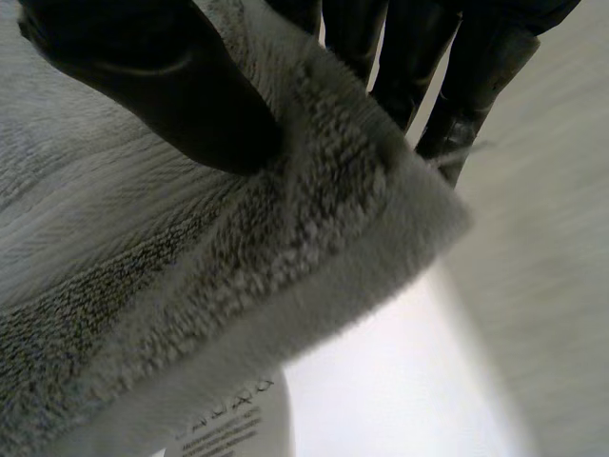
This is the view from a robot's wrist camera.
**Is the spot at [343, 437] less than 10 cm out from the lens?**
No.

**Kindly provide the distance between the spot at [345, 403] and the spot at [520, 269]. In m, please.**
Roughly 0.34 m.

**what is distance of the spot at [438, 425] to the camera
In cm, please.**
Roughly 45 cm.

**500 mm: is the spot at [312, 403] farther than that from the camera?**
No.

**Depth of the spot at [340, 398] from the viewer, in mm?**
Roughly 354 mm.

